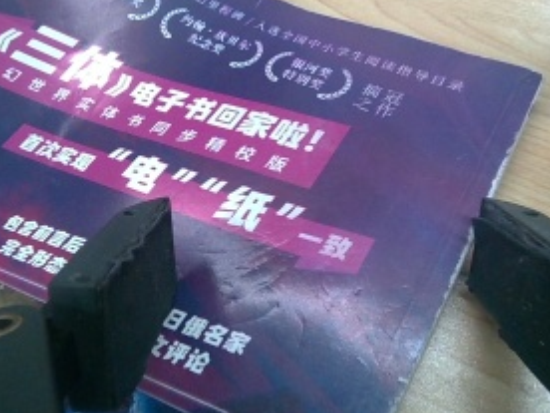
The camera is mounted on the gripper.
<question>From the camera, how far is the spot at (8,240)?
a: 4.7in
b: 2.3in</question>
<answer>a: 4.7in</answer>
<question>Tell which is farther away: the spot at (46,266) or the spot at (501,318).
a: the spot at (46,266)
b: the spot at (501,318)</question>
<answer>a: the spot at (46,266)</answer>
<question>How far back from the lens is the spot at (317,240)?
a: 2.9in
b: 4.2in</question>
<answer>b: 4.2in</answer>
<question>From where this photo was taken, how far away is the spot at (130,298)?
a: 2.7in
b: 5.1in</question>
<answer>a: 2.7in</answer>
